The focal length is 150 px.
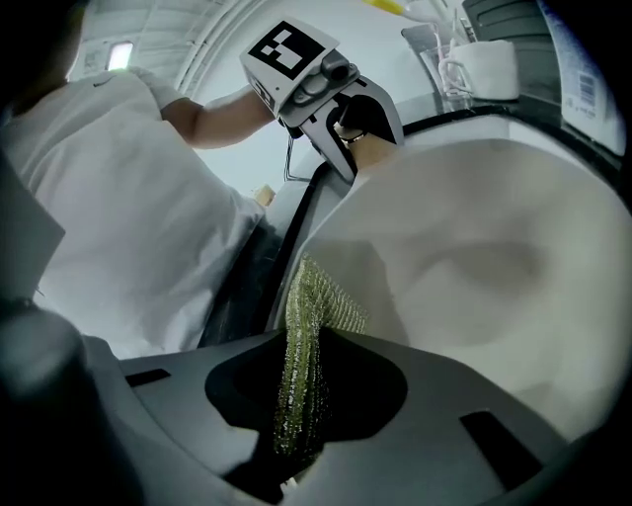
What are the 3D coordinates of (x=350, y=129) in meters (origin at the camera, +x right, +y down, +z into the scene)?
(0.051, -0.176, 0.176)

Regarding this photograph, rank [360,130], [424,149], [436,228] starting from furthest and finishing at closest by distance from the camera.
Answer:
1. [360,130]
2. [436,228]
3. [424,149]

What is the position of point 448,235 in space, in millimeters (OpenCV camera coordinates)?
(144, -18, 128)

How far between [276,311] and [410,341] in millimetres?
126

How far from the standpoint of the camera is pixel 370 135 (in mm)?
154

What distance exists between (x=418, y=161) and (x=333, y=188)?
0.100 metres

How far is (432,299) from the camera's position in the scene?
0.123m

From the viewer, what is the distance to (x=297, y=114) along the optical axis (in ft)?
0.414

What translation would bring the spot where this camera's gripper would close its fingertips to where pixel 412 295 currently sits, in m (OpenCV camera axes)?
(0.109, -0.007, 0.030)

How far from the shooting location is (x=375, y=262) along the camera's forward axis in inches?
5.93

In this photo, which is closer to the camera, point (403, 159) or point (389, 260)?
point (403, 159)

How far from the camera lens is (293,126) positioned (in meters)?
0.133

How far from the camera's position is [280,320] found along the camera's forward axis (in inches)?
4.40

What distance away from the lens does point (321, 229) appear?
0.429 ft

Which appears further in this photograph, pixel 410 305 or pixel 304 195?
pixel 304 195

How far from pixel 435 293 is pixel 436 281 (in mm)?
13

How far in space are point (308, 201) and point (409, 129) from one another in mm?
175

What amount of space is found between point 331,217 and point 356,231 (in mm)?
29

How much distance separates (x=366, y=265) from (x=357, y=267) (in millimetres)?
11

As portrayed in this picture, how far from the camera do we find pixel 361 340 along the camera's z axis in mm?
80

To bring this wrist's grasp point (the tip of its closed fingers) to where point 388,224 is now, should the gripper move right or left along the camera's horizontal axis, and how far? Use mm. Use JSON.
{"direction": "right", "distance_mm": 83}

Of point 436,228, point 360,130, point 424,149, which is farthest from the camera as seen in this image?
point 360,130

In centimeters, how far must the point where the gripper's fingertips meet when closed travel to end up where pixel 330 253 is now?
6.2

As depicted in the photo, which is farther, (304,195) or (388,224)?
(304,195)

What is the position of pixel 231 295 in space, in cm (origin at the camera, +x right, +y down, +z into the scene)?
(-8.9, 4.7, 14.5)

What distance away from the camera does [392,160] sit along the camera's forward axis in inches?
4.94
